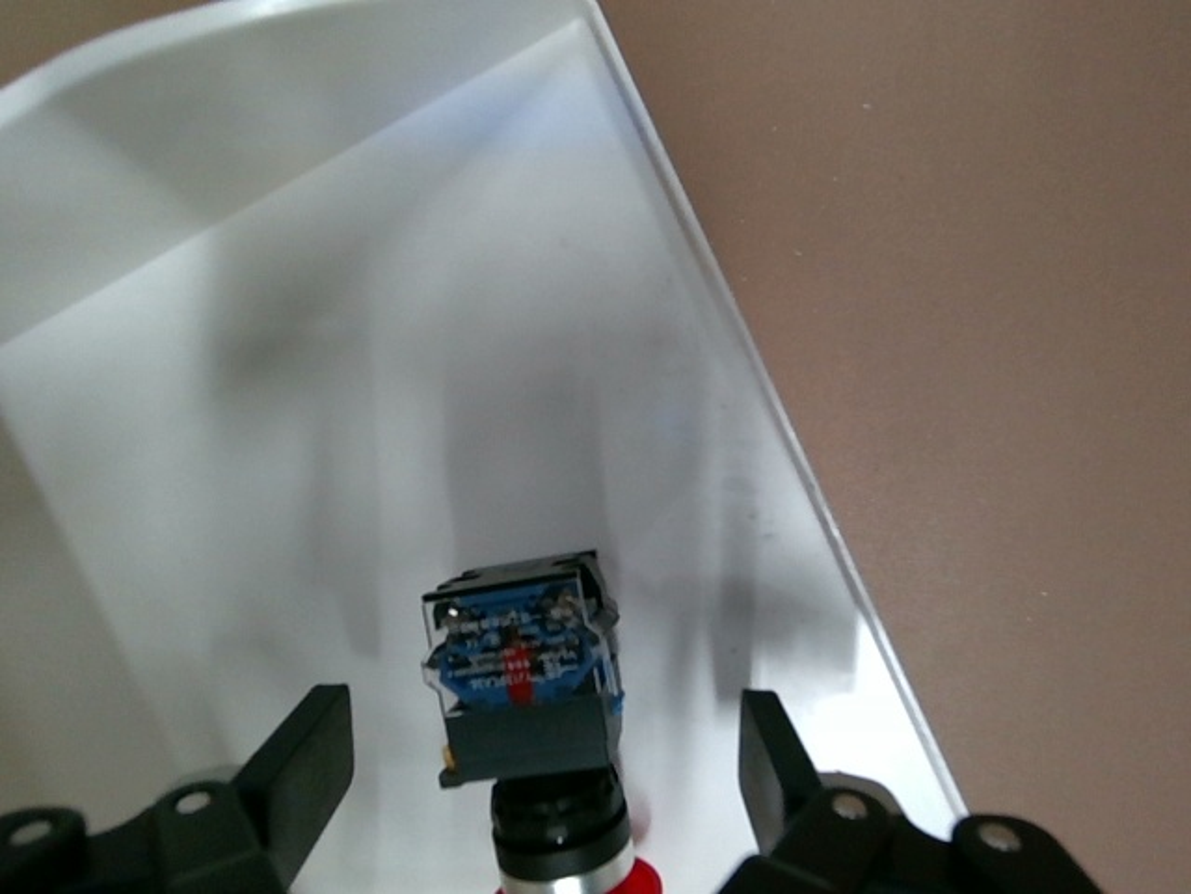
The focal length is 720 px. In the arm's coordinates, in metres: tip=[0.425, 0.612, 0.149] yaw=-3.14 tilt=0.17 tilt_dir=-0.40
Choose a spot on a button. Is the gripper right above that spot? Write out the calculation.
Button: at (531, 699)
Where the gripper would land: (552, 712)
Offset right in the image ≈ 0.000 m
Offset up in the image ≈ 0.012 m
Image right, in the arm's axes = (cos(yaw), sin(yaw)) = (cos(-3.14), sin(-3.14)) = (-1.000, -0.002)
Image up, in the arm's axes = (-sin(yaw), cos(yaw)) = (0.002, -1.000)
Move = offset right * image right + offset up * image up = 0.000 * (-1.000, -0.002) + 0.012 * (0.002, -1.000) = (0.000, -0.012) m
Target = tip + move = (0.425, 0.612) + (0.000, -0.012) = (0.425, 0.600) m
Length of the move = sqrt(0.000^2 + (-0.012)^2) = 0.012 m
Lined up (within 0.02 m)? 0.012 < 0.02, so yes
